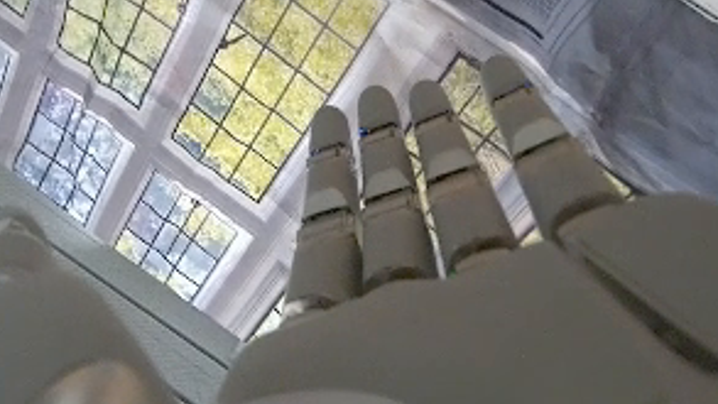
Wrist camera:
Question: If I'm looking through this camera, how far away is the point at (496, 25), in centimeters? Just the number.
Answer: 68.3

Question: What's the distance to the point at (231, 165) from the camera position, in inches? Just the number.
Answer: 31.8

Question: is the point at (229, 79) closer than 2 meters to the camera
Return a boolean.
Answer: true

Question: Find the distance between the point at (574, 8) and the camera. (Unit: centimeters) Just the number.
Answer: 67.3

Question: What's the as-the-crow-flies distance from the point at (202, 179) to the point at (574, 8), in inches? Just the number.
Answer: 22.0

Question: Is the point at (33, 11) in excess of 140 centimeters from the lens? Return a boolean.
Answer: false

